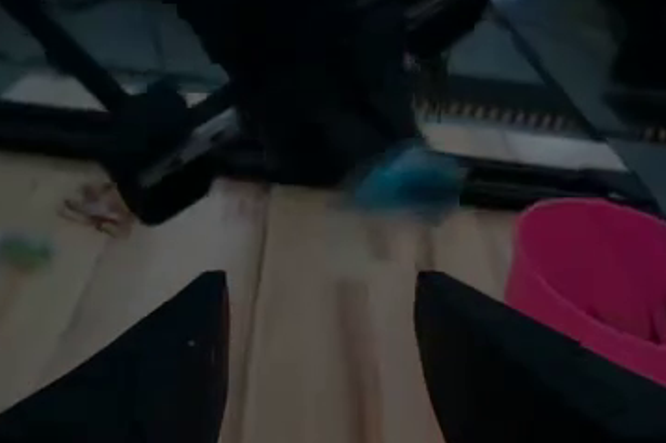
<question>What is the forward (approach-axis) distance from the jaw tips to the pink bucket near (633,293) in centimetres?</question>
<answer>roughly 29.4 cm</answer>
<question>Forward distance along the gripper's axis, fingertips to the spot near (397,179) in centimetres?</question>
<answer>roughly 10.3 cm</answer>
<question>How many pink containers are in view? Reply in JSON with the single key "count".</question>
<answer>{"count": 1}</answer>
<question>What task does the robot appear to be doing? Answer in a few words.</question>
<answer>Probably putting small items into a bucket</answer>
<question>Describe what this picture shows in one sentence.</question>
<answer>A dim, blurry view past two dark gripper fingers shows a wooden surface with a pink bucket on the right, a blurred blue item near a dark mechanical arm, and a few small items on the left.</answer>
